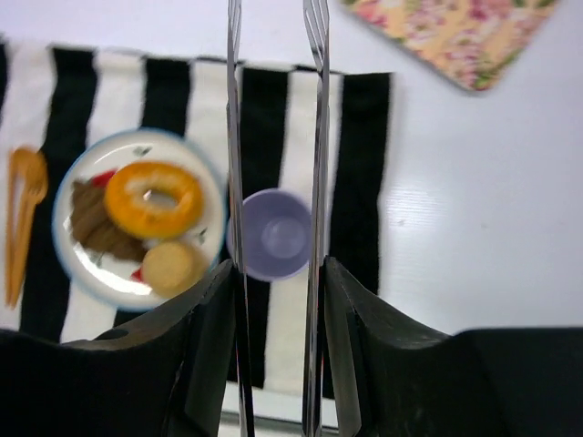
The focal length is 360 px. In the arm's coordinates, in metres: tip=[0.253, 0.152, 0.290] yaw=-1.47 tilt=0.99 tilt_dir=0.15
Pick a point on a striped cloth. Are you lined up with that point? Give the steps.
Striped cloth: pixel (67, 97)
Where the gripper would land if lowered straight down: (310, 263)
Error right in the image ≈ -0.290 m
Error up in the image ≈ 0.205 m
Image right, in the arm's axes = (cos(yaw), sin(yaw)) = (cos(-1.47), sin(-1.47)) = (0.101, -0.995)
Image up, in the arm's axes = (-sin(yaw), cos(yaw)) = (0.995, 0.101)
Move = error right · image right + error up · image up = -0.290 · (0.101, -0.995) + 0.205 · (0.995, 0.101) = (0.175, 0.309) m
New position = tip + move = (0.253, 0.152) + (0.175, 0.309) = (0.428, 0.461) m
Distance to move = √(0.175² + 0.309²) = 0.355 m
Lined up (within 0.02 m)? 0.355 ≥ 0.02, so no
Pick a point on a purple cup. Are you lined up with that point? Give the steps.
Purple cup: pixel (276, 218)
Where the gripper would land if lowered straight down: (310, 263)
Error right in the image ≈ -0.035 m
Error up in the image ≈ 0.051 m
Image right, in the arm's axes = (cos(yaw), sin(yaw)) = (cos(-1.47), sin(-1.47)) = (0.101, -0.995)
Image up, in the arm's axes = (-sin(yaw), cos(yaw)) = (0.995, 0.101)
Move = error right · image right + error up · image up = -0.035 · (0.101, -0.995) + 0.051 · (0.995, 0.101) = (0.047, 0.040) m
New position = tip + move = (0.253, 0.152) + (0.047, 0.040) = (0.300, 0.192) m
Distance to move = √(0.047² + 0.040²) = 0.062 m
Lined up (within 0.02 m)? 0.062 ≥ 0.02, so no
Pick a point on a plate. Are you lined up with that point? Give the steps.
Plate: pixel (102, 275)
Where the gripper would land if lowered straight down: (310, 263)
Error right in the image ≈ -0.237 m
Error up in the image ≈ -0.010 m
Image right, in the arm's axes = (cos(yaw), sin(yaw)) = (cos(-1.47), sin(-1.47)) = (0.101, -0.995)
Image up, in the arm's axes = (-sin(yaw), cos(yaw)) = (0.995, 0.101)
Move = error right · image right + error up · image up = -0.237 · (0.101, -0.995) + (-0.010) · (0.995, 0.101) = (-0.034, 0.235) m
New position = tip + move = (0.253, 0.152) + (-0.034, 0.235) = (0.219, 0.387) m
Distance to move = √((-0.034)² + 0.235²) = 0.237 m
Lined up (within 0.02 m)? 0.237 ≥ 0.02, so no
